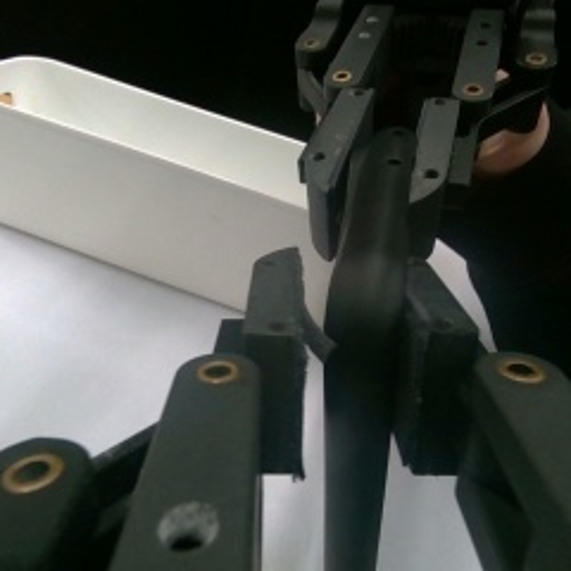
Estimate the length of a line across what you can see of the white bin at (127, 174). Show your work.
Physical span ≈ 12.7 cm
Edges: (112, 262), (167, 97)
Span in the image = √((167 − 112)² + (262 − 97)²) = 174 px
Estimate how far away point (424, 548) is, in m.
0.25
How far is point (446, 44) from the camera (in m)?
0.17
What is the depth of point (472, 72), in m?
0.14
